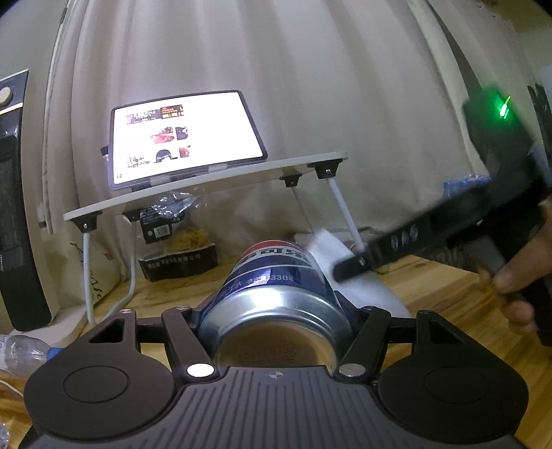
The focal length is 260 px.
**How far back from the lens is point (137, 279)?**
0.702 meters.

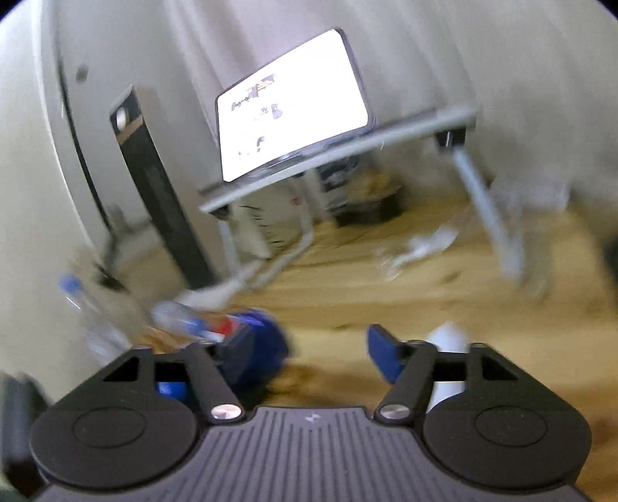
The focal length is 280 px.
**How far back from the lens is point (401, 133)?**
0.244 meters.

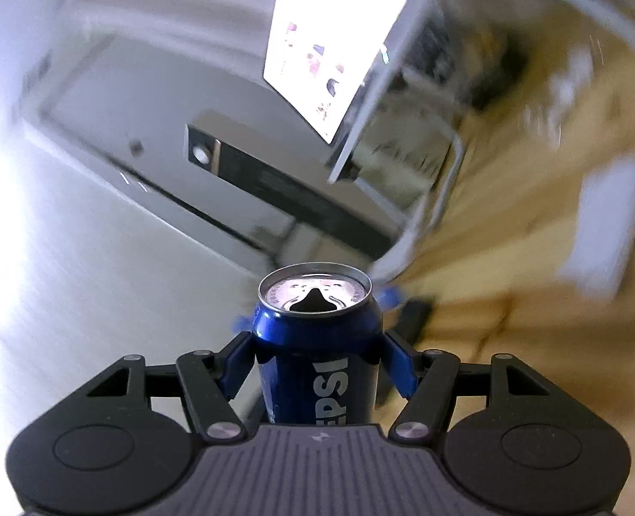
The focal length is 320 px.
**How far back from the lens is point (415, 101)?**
0.738 meters.

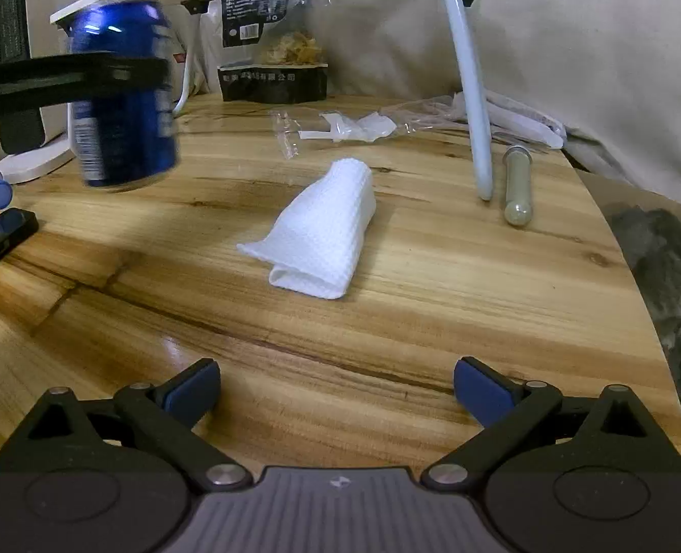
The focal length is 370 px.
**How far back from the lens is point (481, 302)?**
0.199 meters.

